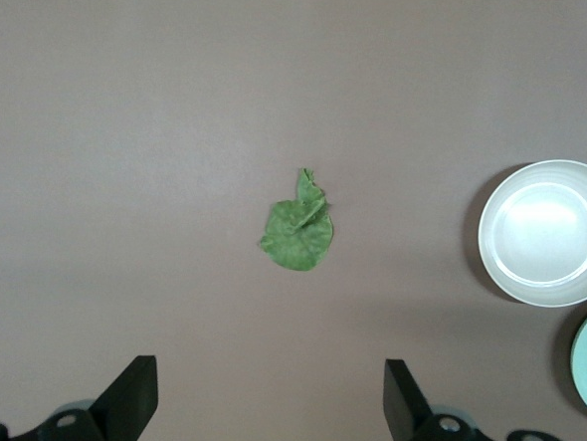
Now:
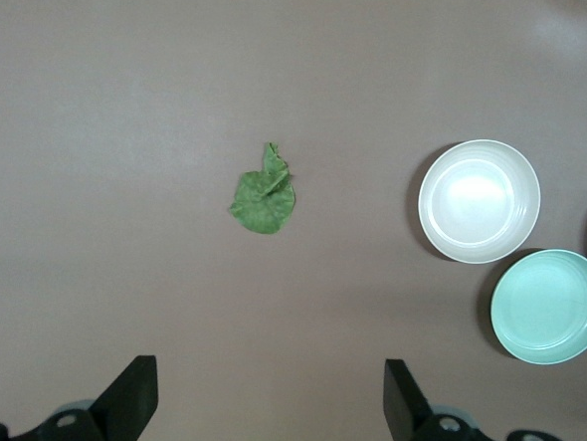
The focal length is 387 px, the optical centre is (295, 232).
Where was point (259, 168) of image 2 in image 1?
[292, 197]
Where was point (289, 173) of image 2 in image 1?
[326, 202]
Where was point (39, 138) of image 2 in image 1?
[59, 169]
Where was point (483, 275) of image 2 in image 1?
[559, 321]
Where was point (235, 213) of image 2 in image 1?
[265, 247]
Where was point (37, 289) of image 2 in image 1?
[54, 329]
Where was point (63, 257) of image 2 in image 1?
[81, 295]
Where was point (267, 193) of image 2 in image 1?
[301, 225]
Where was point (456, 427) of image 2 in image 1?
on the gripper
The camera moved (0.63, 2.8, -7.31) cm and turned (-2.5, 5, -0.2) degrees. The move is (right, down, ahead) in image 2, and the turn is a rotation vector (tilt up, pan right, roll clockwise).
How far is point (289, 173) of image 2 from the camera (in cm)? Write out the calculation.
Same point in image 1: (326, 202)
Lens distortion: small
Corrected for the turn = (326, 202) rotated by (2.5, -5, 0.2) degrees = (292, 185)
Disparity in y = 185 - 173 = 12 px
Pixels from centre = 185 - 232 = -47 px
Depth = (focal length · move down - pixels from centre · move ahead) / disparity = (387 · 2.8 - (-47) · (-7.31)) / 12 = (1083.6 - 343.57) / 12 = 740.03 / 12 = 61.7 cm
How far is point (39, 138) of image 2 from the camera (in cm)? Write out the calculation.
Same point in image 1: (59, 169)
Lens distortion: small
Corrected for the turn = (59, 169) rotated by (2.5, -5, 0.2) degrees = (8, 146)
Disparity in x = 8 - 39 = -31 px
Pixels from centre = 8 - 295 = -287 px
Depth = (focal length · move right - pixels from centre · move ahead) / disparity = (387 · 0.63 - (-287) · (-7.31)) / (-31) = (243.81 - 2097.97) / (-31) = -1854.16 / (-31) = 59.8 cm
